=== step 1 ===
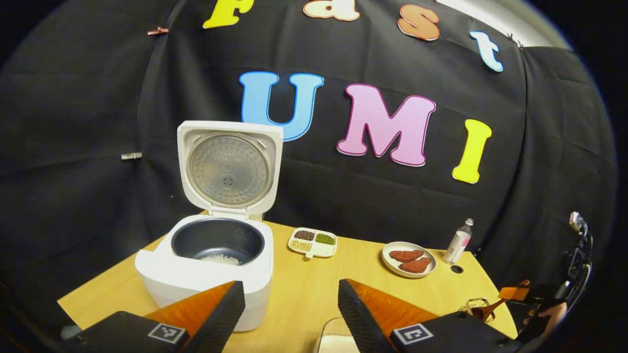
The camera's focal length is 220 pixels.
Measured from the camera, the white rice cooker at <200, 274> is 26cm away.
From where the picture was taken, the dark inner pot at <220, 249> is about 50cm away.
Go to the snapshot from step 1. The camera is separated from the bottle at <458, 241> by 59cm.
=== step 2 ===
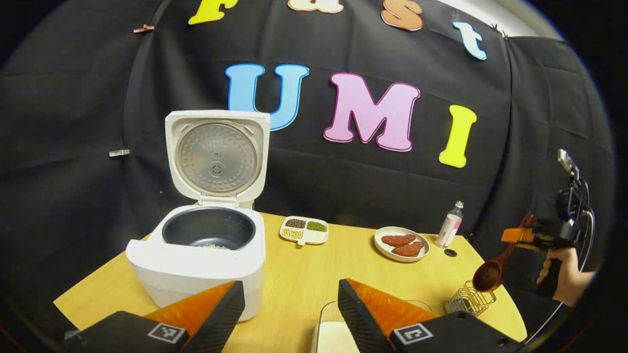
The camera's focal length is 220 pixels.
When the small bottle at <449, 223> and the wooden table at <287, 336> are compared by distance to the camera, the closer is the wooden table.
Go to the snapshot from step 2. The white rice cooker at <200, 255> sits 26cm from the camera.
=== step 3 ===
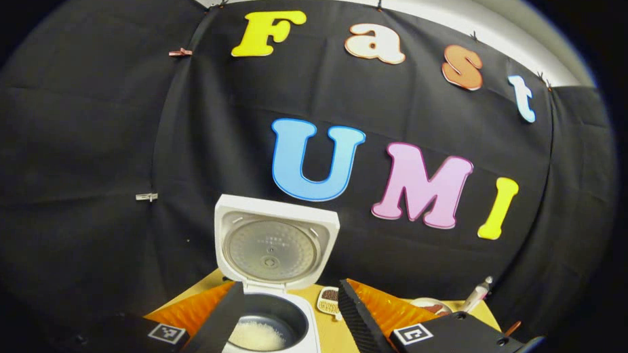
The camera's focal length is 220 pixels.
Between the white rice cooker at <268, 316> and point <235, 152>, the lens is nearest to the white rice cooker at <268, 316>.
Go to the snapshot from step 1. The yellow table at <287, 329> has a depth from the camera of 33cm.
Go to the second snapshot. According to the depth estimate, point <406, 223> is 85cm from the camera.
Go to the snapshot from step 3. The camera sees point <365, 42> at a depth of 69cm.
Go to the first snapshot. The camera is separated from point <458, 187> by 76cm.
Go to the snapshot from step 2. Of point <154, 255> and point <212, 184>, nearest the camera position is point <154, 255>.
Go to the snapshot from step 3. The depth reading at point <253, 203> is 38cm.
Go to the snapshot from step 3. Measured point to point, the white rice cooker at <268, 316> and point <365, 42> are 108cm apart.
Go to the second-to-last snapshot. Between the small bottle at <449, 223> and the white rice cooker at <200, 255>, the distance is 74cm.
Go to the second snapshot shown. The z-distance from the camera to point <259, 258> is 29cm.
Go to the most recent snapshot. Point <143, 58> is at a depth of 53cm.
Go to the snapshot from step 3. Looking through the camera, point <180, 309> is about 8cm away.
